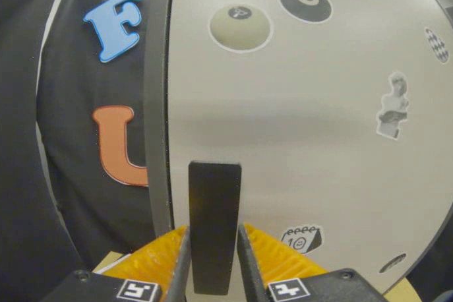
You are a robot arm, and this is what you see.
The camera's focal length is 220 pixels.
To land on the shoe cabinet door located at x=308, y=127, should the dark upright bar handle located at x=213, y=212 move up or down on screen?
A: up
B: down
A
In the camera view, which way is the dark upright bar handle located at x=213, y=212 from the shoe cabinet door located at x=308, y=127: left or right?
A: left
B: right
A
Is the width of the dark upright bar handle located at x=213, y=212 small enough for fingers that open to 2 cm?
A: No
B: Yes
A
